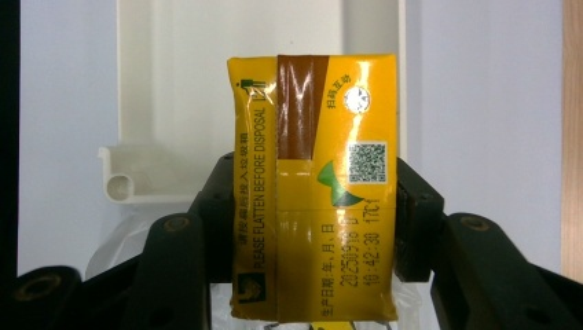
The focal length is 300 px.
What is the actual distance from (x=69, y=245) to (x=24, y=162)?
8.1 cm

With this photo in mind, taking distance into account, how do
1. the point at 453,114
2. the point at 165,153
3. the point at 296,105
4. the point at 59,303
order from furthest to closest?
the point at 453,114 > the point at 165,153 > the point at 296,105 > the point at 59,303

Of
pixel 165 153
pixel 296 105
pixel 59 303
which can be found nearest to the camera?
pixel 59 303

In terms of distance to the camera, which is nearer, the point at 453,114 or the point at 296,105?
the point at 296,105

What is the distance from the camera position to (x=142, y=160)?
0.219m

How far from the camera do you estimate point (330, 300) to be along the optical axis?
7.4 centimetres

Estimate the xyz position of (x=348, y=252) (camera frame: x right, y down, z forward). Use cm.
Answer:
(1.4, 2.1, 7.3)

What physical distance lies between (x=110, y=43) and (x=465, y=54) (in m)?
0.327

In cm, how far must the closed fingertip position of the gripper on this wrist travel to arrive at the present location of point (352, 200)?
4.0

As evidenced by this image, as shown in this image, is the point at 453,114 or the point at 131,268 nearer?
the point at 131,268

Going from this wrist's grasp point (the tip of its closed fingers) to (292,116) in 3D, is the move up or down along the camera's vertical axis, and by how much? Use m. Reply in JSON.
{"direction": "up", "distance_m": 0.018}

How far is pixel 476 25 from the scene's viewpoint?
0.285 meters

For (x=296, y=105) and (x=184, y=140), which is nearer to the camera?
(x=296, y=105)

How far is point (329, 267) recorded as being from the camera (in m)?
0.073

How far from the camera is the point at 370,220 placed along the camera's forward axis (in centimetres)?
7.3

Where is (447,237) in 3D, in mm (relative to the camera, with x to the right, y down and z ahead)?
(37, 17, 70)

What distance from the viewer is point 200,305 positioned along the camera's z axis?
0.047 meters

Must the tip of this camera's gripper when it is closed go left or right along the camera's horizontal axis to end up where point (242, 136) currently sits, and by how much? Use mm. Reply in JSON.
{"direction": "left", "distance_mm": 21}

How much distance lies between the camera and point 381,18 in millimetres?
215

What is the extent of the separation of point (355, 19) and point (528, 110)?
0.191 meters

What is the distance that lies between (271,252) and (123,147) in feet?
0.550

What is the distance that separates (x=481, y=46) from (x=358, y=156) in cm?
29.3

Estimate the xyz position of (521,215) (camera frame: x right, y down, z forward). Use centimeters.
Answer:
(22.1, 4.8, 28.4)

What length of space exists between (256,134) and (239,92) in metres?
0.011

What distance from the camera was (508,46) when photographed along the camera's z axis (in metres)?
0.287

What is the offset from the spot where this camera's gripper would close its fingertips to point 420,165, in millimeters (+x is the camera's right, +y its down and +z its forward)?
(112, -6, 167)

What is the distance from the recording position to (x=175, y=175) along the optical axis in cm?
25.8
